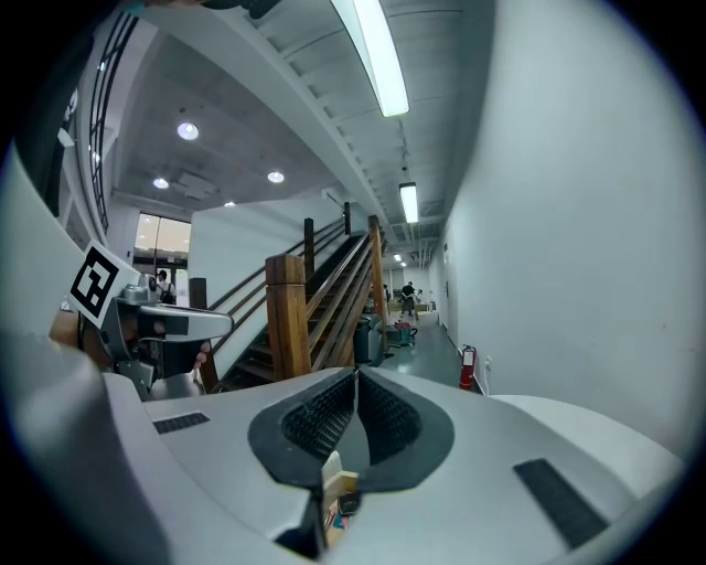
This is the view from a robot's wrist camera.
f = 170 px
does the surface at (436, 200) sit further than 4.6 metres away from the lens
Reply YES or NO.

NO.

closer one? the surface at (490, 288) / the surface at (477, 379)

The surface at (490, 288).

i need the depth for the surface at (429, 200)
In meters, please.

2.74 metres.

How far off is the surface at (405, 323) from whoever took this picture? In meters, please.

3.11 metres.

